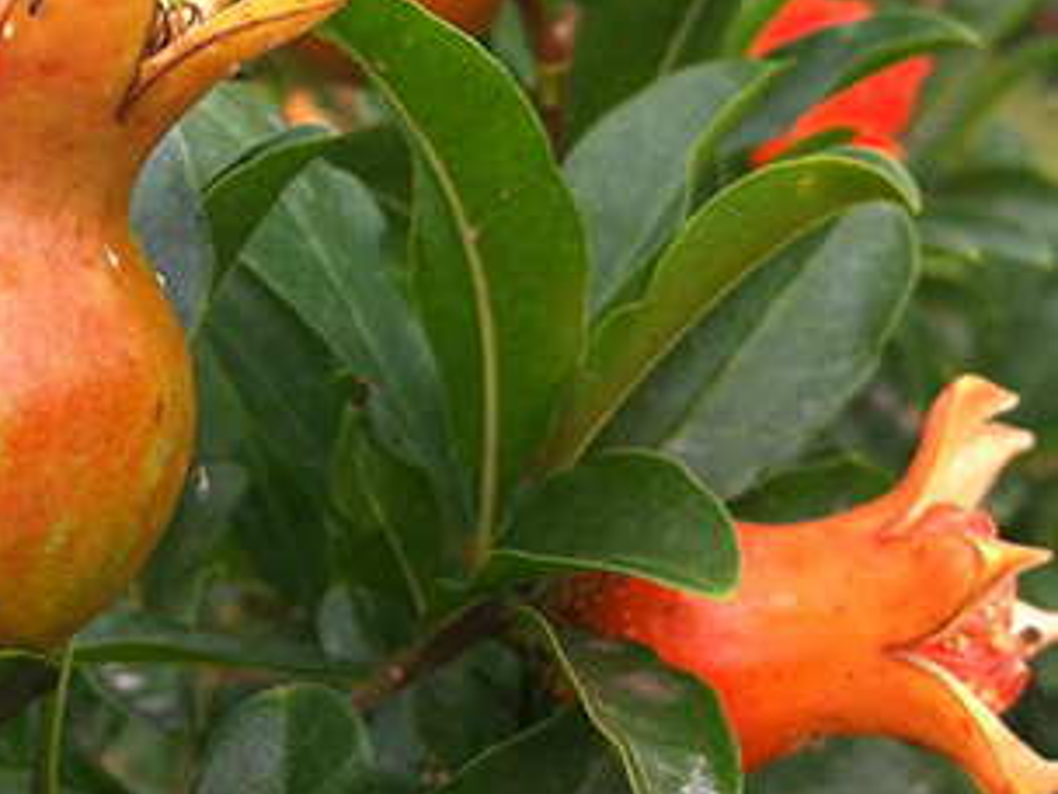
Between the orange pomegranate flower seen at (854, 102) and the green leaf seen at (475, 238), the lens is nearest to the green leaf.
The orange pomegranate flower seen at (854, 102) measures 2.5 centimeters across.
